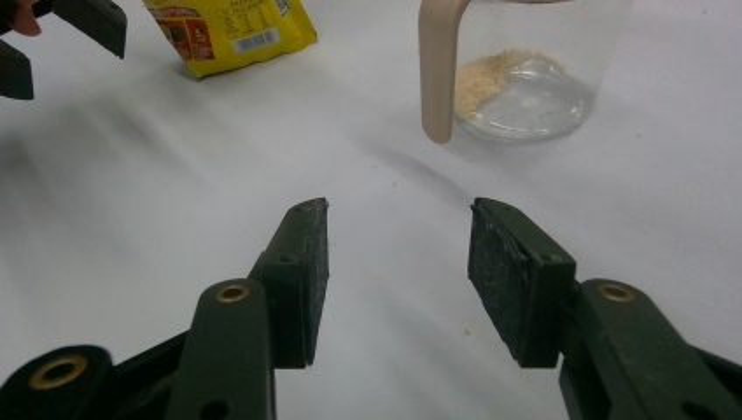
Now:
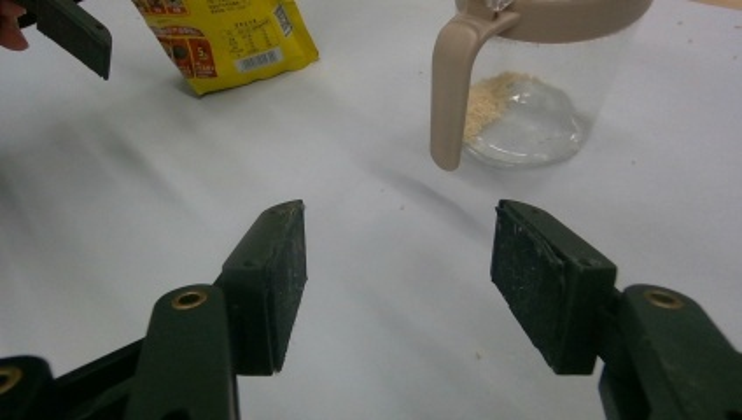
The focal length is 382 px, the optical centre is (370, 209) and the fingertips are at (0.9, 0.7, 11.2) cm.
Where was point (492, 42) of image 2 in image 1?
[481, 4]
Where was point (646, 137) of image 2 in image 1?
[652, 109]
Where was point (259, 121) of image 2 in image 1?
[257, 102]
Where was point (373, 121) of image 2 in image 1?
[369, 100]
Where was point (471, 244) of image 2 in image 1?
[465, 220]
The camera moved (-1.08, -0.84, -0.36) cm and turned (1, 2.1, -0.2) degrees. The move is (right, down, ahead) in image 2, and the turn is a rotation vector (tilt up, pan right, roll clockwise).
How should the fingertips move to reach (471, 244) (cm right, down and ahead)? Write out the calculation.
Same point in image 1: (465, 220)
Lens distortion: small
Without the rotation = (465, 220) rotated by (-1, -2.1, 0.2) degrees = (450, 227)
Parallax in x = 450 - 471 = -21 px
Pixels from centre = 450 - 370 = 80 px
Depth = (focal length × move right - pixels from centre × move ahead) / parallax = (382 × (-1.08) - 80 × (-0.36)) / (-21) = (-412.56 - (-28.8)) / (-21) = -383.76 / (-21) = 18.3 cm
Right of the camera = (x - centre x) × depth / focal length = (471 - 370) × 18.3 / 382 = 4.8 cm
Down from the camera = (y - centre y) × depth / focal length = (244 - 209) × 18.3 / 382 = 1.7 cm
From the fingertips = (right, down, depth) - fingertips = (4.8, 1.7, 18.3) - (0.9, 0.7, 11.2) = (3.9, 1.0, 7.1) cm
Between the fingers? no
